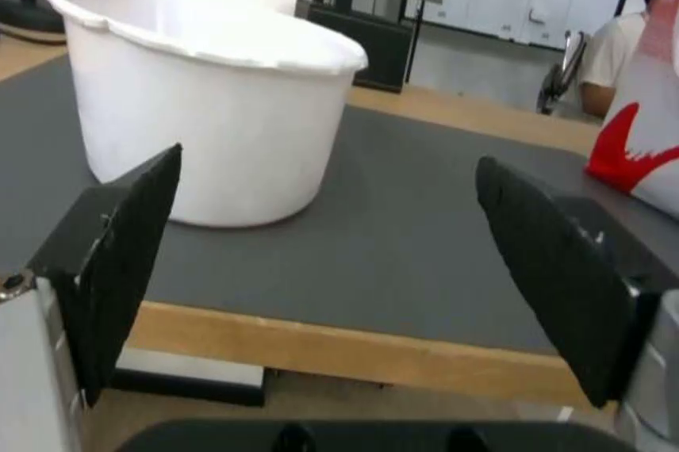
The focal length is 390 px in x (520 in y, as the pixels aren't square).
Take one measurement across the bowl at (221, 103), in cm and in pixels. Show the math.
True size ≈ 18.5 cm
Opposite edges: (76, 103), (345, 103)
Size in pixels = 345 - 76 = 269 px
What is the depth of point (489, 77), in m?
3.153
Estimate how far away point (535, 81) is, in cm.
318.2
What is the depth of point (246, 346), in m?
0.224
